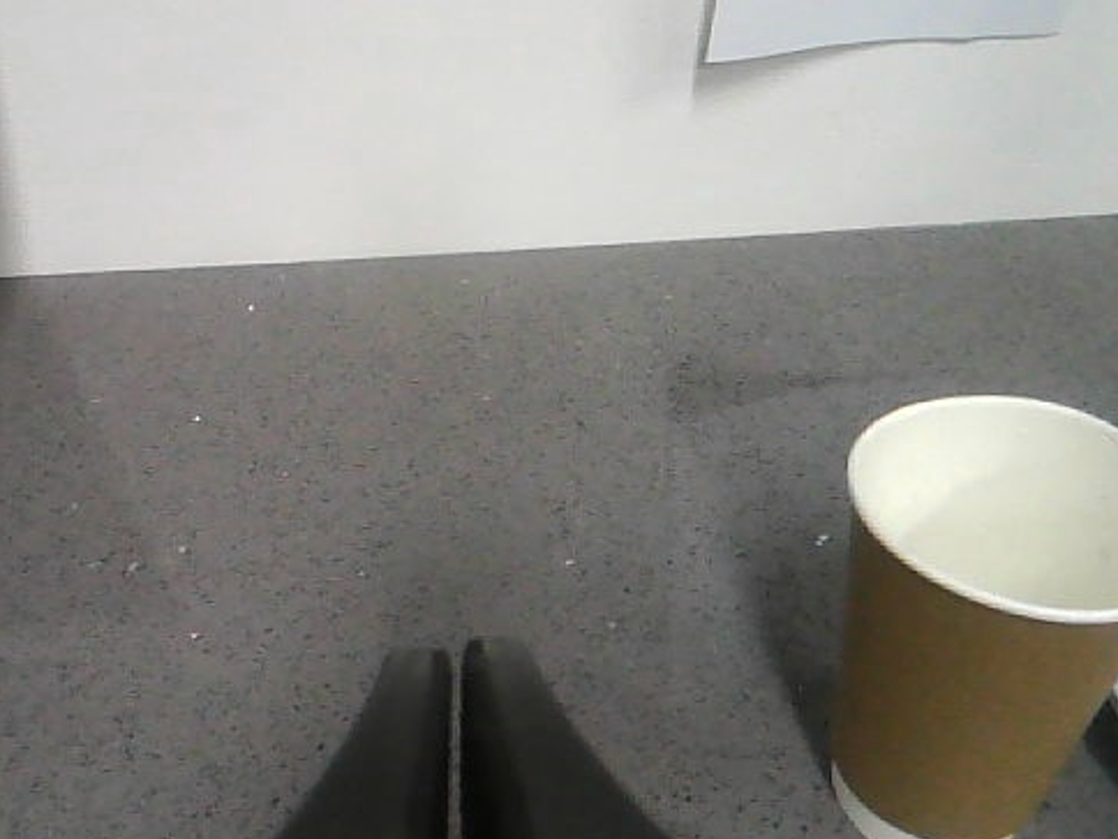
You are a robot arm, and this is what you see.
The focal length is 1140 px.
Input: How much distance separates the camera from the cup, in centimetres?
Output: 35.2 cm
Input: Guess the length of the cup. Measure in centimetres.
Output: 14.2 cm
